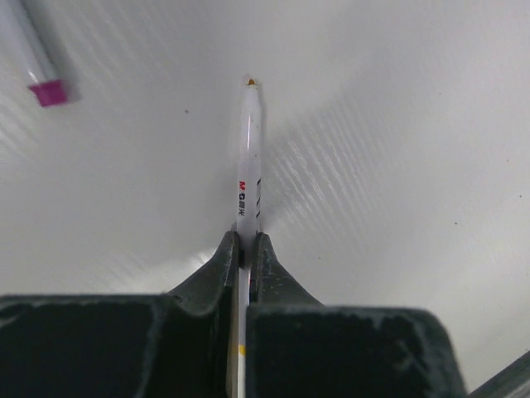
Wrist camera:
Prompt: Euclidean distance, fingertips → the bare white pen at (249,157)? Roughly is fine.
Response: 4 cm.

